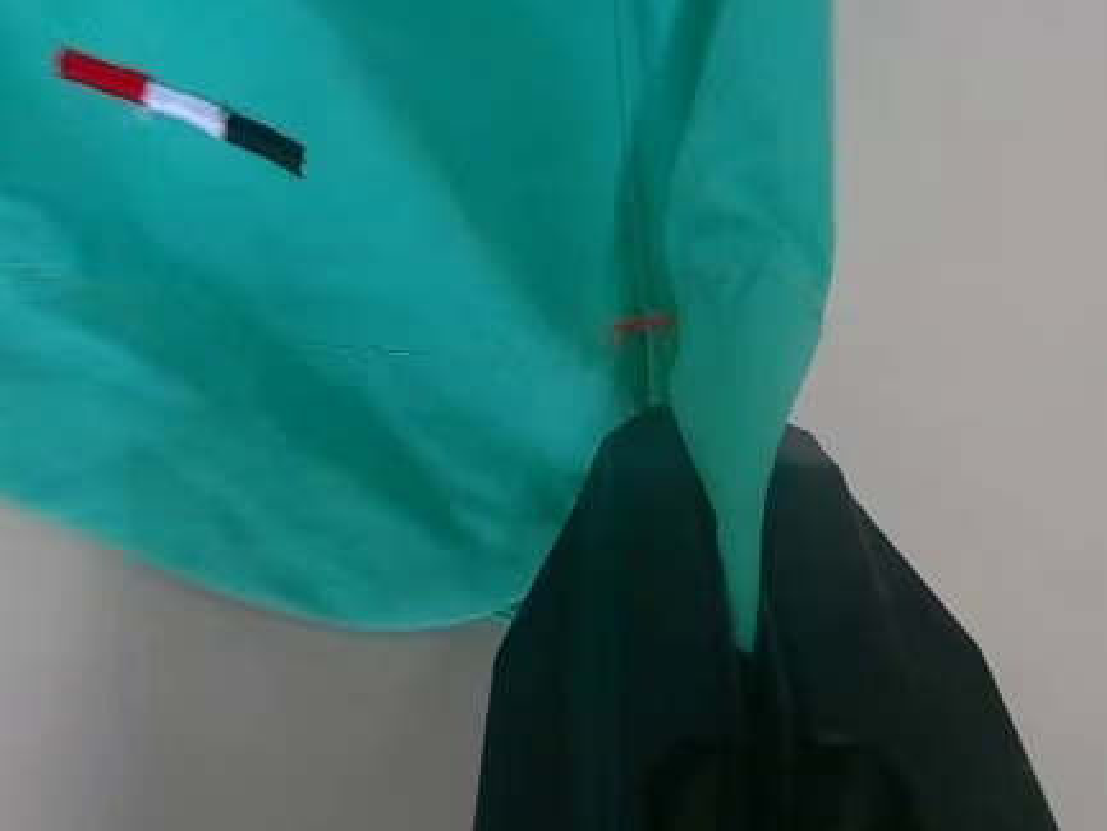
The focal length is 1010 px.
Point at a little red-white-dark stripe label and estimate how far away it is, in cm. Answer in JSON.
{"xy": [180, 111], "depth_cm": 11.9}
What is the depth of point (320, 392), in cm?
11.2
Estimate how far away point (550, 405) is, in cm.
10.4
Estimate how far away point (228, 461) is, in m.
0.110
